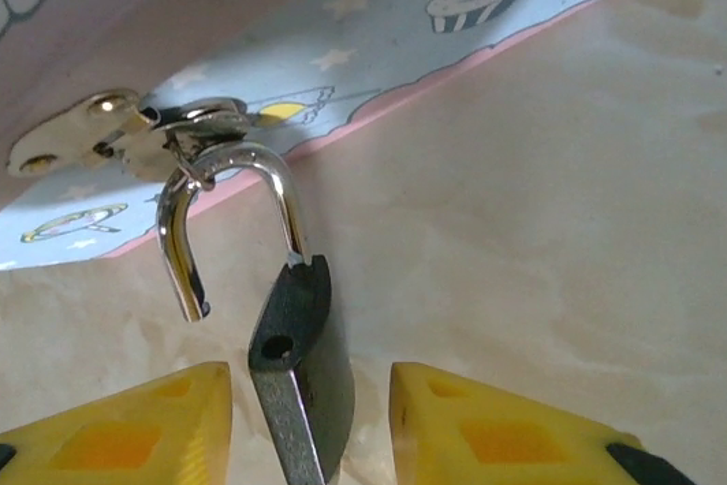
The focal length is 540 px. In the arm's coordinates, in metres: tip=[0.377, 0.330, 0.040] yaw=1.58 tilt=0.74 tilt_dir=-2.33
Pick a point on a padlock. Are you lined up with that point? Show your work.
Padlock: pixel (299, 364)
Where the gripper would land if lowered straight down: (311, 389)
Offset right in the image: about 0.003 m
Offset up in the image: about 0.007 m
Image right, in the arm's axes = (cos(yaw), sin(yaw)) = (cos(1.58), sin(1.58)) = (-0.009, 1.000)
Image up, in the arm's axes = (-sin(yaw), cos(yaw)) = (-1.000, -0.009)
Move = offset right * image right + offset up * image up = 0.003 * (-0.009, 1.000) + 0.007 * (-1.000, -0.009) = (-0.007, 0.003) m
New position = tip + move = (0.377, 0.330) + (-0.007, 0.003) = (0.370, 0.333) m
Length of the move = sqrt((-0.007)^2 + 0.003^2) = 0.008 m
Lined up (within 0.02 m)? 0.008 < 0.02, so yes
